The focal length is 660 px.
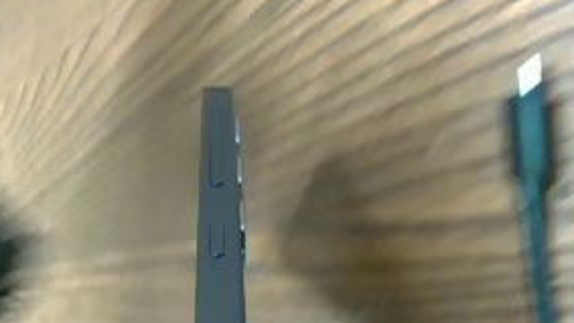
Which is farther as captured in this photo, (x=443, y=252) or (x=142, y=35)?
(x=142, y=35)

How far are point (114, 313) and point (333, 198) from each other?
5.58 inches

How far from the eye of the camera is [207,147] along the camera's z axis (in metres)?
0.143

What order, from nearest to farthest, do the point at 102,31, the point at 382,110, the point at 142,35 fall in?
the point at 382,110 → the point at 142,35 → the point at 102,31

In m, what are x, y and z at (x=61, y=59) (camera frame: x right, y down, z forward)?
(-0.127, -0.057, 0.368)

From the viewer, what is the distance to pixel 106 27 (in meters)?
0.331

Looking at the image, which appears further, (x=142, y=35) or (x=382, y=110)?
(x=142, y=35)

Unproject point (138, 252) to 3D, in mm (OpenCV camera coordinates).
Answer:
(-65, 40, 282)

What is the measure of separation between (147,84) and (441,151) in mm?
158

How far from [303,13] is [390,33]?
0.129 feet

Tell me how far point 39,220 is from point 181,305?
0.152 meters

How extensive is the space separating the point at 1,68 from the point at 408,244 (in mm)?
361

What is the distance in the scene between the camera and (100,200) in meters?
0.314

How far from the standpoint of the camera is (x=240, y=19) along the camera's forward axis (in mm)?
248

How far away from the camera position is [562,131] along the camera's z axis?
153 millimetres

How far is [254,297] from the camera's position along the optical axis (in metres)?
0.223

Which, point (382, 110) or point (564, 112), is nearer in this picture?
point (564, 112)

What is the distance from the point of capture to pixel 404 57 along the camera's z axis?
0.189 meters

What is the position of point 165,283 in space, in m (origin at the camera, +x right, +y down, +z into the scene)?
(-0.050, 0.050, 0.265)

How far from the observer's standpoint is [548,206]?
0.503 feet

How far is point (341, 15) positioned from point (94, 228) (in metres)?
0.173

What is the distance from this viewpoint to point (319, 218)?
20.5cm

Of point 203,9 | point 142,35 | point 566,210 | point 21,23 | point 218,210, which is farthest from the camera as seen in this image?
point 21,23
